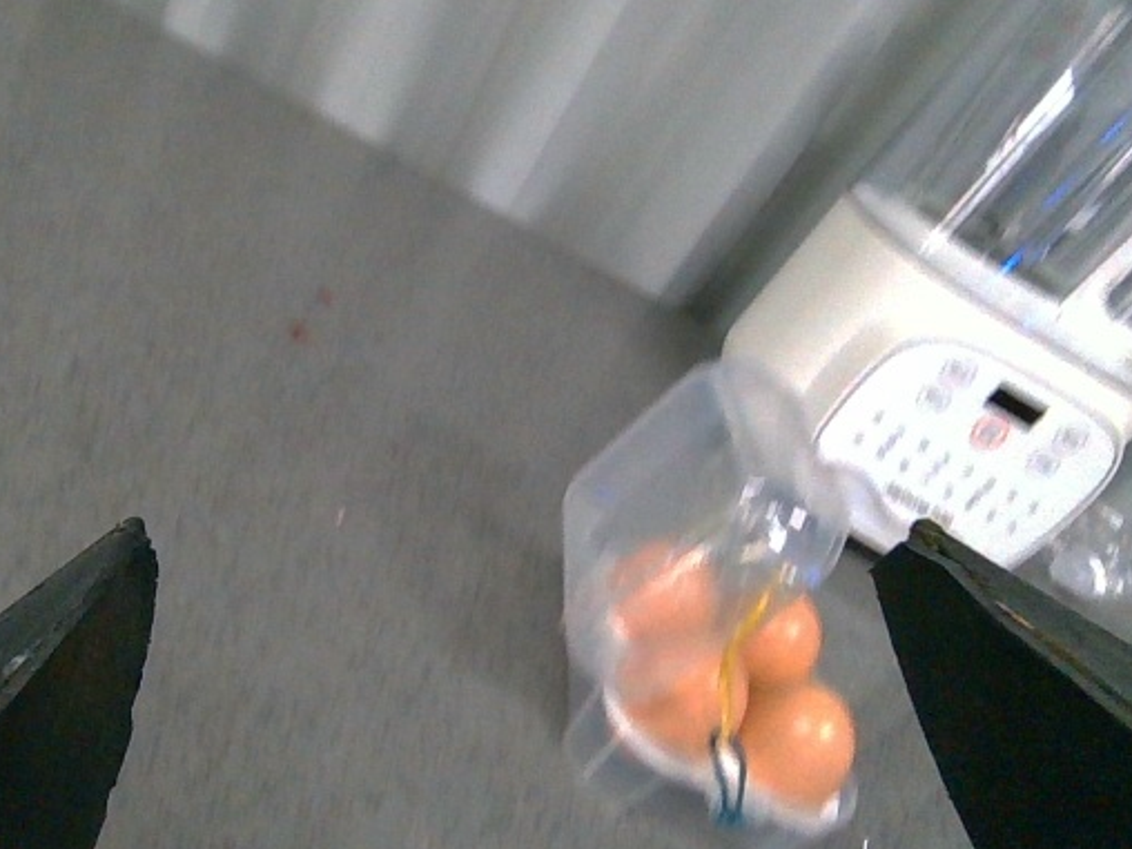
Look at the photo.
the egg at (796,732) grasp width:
3.6 cm.
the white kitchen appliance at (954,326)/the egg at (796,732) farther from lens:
The white kitchen appliance.
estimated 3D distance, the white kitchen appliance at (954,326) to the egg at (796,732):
28.2 cm.
